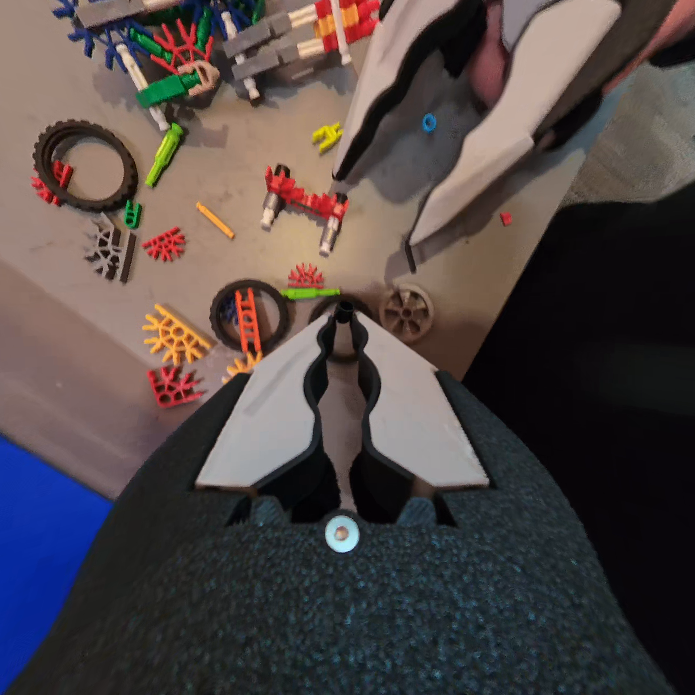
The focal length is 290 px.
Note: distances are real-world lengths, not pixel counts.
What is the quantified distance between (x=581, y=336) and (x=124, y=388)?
269mm

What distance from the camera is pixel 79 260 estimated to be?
6.43 inches

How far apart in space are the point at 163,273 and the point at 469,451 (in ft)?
0.605

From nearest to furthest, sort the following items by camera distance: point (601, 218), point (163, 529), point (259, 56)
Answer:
point (163, 529), point (259, 56), point (601, 218)

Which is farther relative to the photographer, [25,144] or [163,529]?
[25,144]

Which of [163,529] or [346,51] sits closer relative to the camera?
[163,529]

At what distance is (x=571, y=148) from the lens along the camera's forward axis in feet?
0.711

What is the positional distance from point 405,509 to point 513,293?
0.692ft

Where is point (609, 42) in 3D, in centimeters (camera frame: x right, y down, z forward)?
(9.0, -10.4, 10.0)

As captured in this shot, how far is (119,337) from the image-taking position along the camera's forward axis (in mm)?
169

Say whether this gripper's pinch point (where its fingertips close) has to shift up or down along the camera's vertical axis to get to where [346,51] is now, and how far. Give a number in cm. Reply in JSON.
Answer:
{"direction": "up", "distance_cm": 14.7}

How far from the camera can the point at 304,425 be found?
77 millimetres

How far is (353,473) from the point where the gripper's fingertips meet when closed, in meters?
0.114

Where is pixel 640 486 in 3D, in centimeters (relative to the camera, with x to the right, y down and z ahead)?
(12.4, 5.9, 12.4)

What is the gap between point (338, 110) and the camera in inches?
7.25

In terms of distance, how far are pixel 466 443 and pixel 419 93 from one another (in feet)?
0.741

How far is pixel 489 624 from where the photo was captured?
41 millimetres

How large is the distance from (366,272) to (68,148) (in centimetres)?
17.8

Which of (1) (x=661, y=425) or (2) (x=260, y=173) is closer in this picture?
(1) (x=661, y=425)

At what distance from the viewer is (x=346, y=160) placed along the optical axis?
0.157 m

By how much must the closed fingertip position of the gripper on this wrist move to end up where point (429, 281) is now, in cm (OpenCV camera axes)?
(5.7, -3.0, 5.2)

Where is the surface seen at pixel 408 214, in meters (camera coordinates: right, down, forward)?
(0.041, -0.090, 0.197)

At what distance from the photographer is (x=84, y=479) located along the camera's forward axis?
0.170 m

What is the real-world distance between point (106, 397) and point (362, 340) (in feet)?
0.522

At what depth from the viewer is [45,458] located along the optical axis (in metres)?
0.166

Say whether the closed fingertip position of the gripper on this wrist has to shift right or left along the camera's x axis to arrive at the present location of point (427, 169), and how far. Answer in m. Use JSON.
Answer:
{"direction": "right", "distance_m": 0.054}

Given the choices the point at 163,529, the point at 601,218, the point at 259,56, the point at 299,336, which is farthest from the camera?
the point at 601,218
